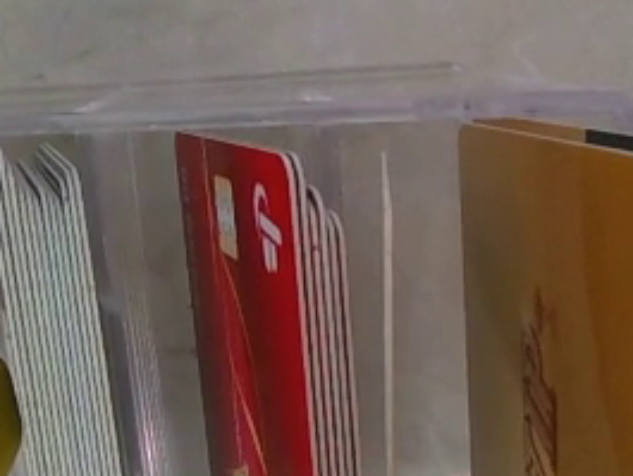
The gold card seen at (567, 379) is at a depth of 10.5 cm.
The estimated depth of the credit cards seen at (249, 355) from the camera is 12.7 cm.
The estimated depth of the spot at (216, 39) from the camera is 16.7 cm.
